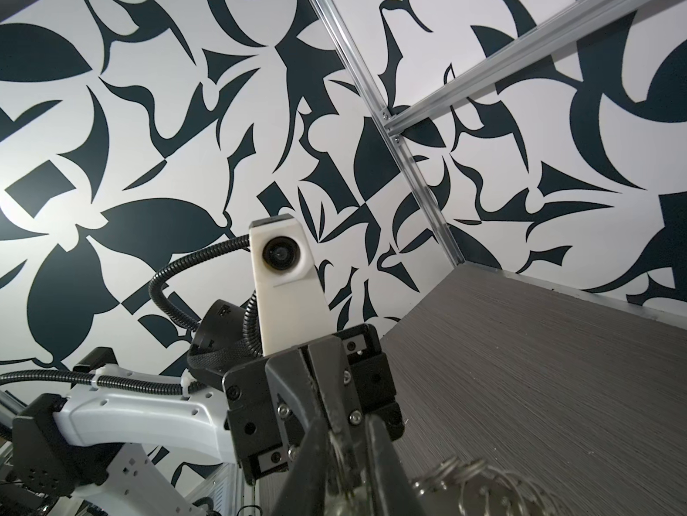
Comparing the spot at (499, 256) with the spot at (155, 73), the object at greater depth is the spot at (499, 256).
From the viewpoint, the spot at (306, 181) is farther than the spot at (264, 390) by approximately 570mm.
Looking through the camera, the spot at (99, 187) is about 610mm away.
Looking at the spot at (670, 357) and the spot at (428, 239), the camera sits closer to the spot at (670, 357).
